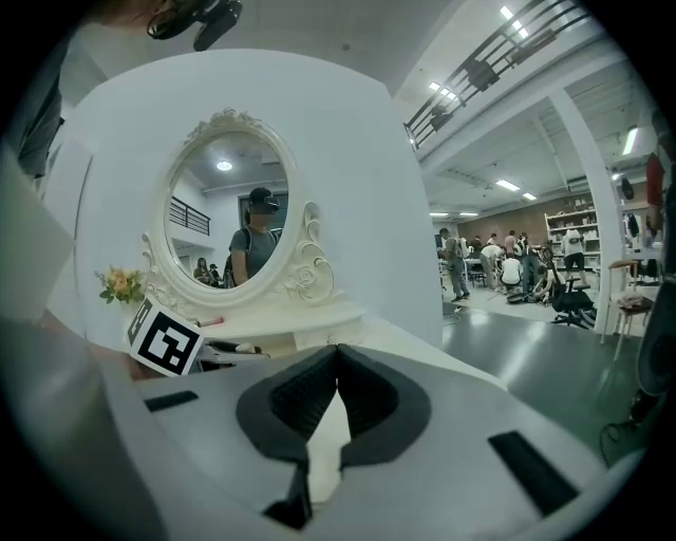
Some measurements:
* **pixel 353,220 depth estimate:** 20.5 in
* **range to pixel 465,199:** 130.3 in
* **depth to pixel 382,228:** 21.9 in
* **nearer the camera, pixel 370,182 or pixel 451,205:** pixel 370,182
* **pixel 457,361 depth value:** 9.1 in
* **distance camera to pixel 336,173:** 19.9 in
